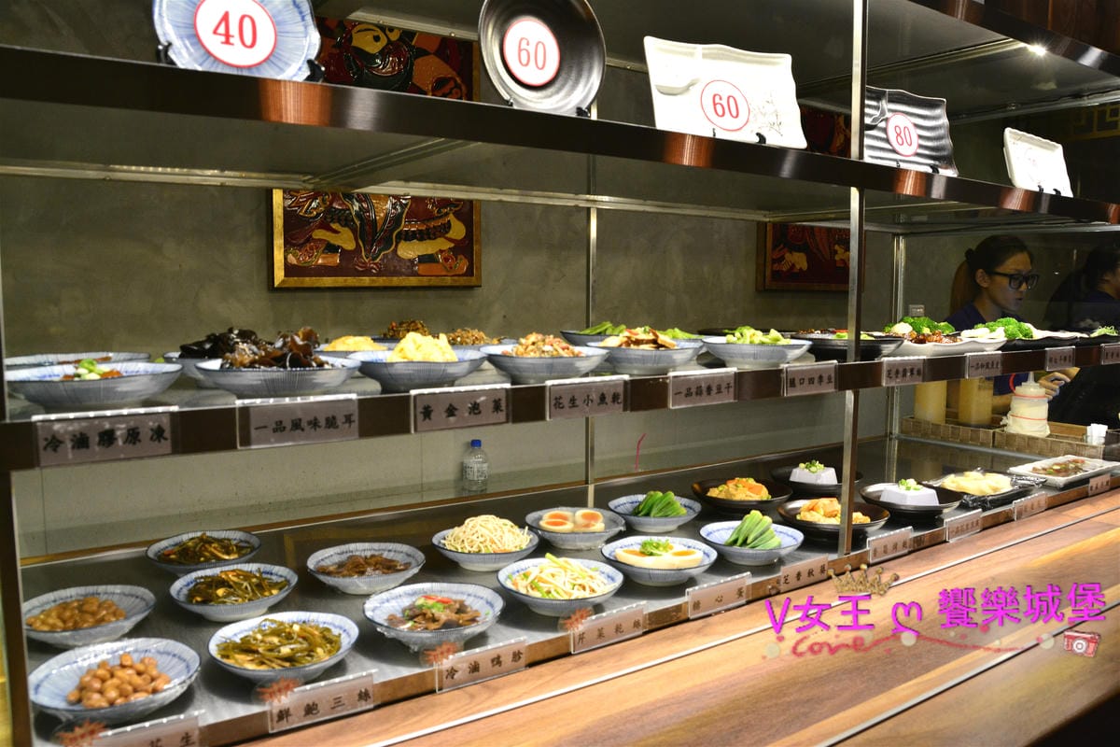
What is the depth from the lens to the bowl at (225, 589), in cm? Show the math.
Edge pixels: (171, 597), (297, 579)
Actual size across the view ~ 16.5 cm
Apparent size = sqrt((297 - 171)**2 + (597 - 579)**2) = 127 px
Focal length ~ 840 px
Distance from the camera = focal length * actual size / apparent size = 840 * 16.5 / 127 = 109.1 cm
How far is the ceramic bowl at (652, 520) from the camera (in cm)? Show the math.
Edge pixels: (609, 508), (701, 508)
Actual size across the view ~ 16.2 cm
Apparent size = 701 - 609 = 92 px
Distance from the camera = focal length * actual size / apparent size = 840 * 16.2 / 92 = 147.9 cm
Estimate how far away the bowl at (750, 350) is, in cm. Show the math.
Edge pixels: (704, 345), (809, 348)
Actual size across the view ~ 14.6 cm
Apparent size = sqrt((809 - 704)**2 + (348 - 345)**2) = 105 px
Distance from the camera = focal length * actual size / apparent size = 840 * 14.6 / 105 = 116.8 cm
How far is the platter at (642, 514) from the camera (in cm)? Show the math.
Edge pixels: (612, 511), (700, 505)
Actual size across the view ~ 15.5 cm
Apparent size = sqrt((700 - 612)**2 + (511 - 505)**2) = 88 px
Distance from the camera = focal length * actual size / apparent size = 840 * 15.5 / 88 = 148.0 cm
